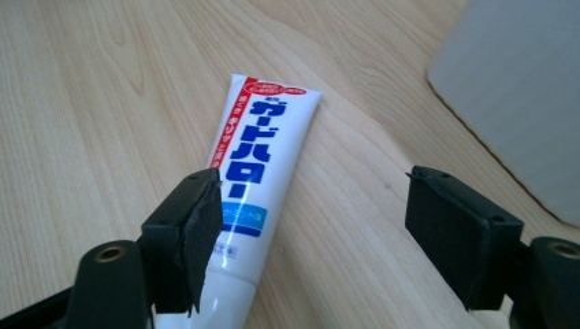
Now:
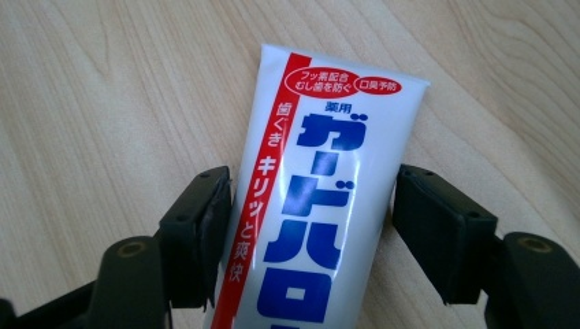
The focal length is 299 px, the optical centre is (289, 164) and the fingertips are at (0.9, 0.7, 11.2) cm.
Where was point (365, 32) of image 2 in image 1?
[291, 72]
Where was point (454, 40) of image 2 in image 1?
[340, 76]
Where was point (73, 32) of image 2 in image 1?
[123, 71]
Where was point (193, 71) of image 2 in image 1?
[193, 91]
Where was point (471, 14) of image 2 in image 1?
[348, 65]
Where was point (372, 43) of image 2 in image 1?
[295, 78]
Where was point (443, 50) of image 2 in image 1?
[334, 81]
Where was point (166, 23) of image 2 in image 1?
[178, 68]
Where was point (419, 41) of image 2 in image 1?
[320, 77]
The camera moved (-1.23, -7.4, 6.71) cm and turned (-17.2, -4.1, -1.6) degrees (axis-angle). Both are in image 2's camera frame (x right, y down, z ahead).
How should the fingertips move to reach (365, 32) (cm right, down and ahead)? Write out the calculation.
In image 1: (291, 72)
Lens distortion: small
Corrected for the turn = (291, 72) rotated by (17.2, 4.1, 1.6) degrees = (319, -40)
Parallax in y = -40 - 32 = -72 px
Pixels from centre = -40 - 164 = -204 px
Depth = (focal length · move down - pixels from centre · move ahead) / parallax = (299 · (-7.4) - (-204) · 6.71) / (-72) = (-2212.6 - (-1368.84)) / (-72) = -843.76 / (-72) = 11.7 cm
Right of the camera = (x - centre x) · depth / focal length = (365 - 289) · 11.7 / 299 = 3.0 cm
Down from the camera = (y - centre y) · depth / focal length = (32 - 164) · 11.7 / 299 = -5.2 cm
Offset = (right, down, depth) - fingertips = (3.0, -5.2, 11.7) - (0.9, 0.7, 11.2) = (2.1, -5.9, 0.5) cm
Is that point where the fingertips would close? no
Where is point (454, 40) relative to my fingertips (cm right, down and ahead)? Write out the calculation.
In image 1: (340, 76)
Lens distortion: small
Corrected for the turn = (340, 76) rotated by (17.2, 4.1, 1.6) degrees = (376, -35)
Parallax in x = 376 - 454 = -78 px
Pixels from centre = 376 - 289 = 87 px
Depth = (focal length · move right - pixels from centre · move ahead) / parallax = (299 · (-1.23) - 87 · 6.71) / (-78) = (-367.77 - 583.77) / (-78) = -951.54 / (-78) = 12.2 cm
Right of the camera = (x - centre x) · depth / focal length = (454 - 289) · 12.2 / 299 = 6.7 cm
Down from the camera = (y - centre y) · depth / focal length = (40 - 164) · 12.2 / 299 = -5.1 cm
Offset = (right, down, depth) - fingertips = (6.7, -5.1, 12.2) - (0.9, 0.7, 11.2) = (5.8, -5.8, 1.0) cm
Is that point where the fingertips would close? no
